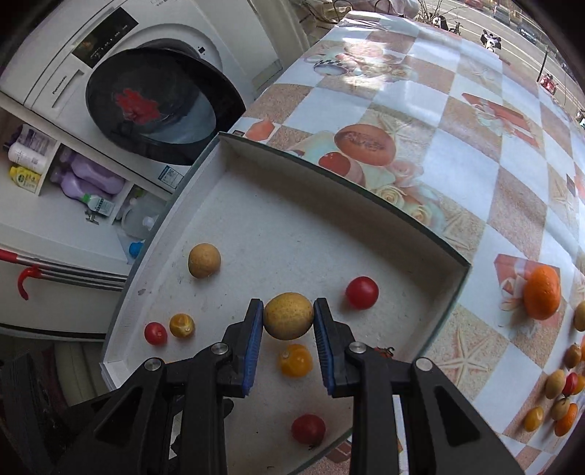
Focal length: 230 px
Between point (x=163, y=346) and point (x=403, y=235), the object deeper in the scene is point (x=163, y=346).
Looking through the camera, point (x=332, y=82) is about 19.0 centimetres away.
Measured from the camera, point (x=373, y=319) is 13.3 centimetres away.
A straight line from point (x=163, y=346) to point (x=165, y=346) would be 0.3 centimetres long.
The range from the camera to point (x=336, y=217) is 15.5 centimetres.
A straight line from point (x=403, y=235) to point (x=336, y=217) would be 5.0 centimetres long.
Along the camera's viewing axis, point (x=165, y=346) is 17.9 centimetres out.
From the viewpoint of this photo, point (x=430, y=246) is 10.9 centimetres away.
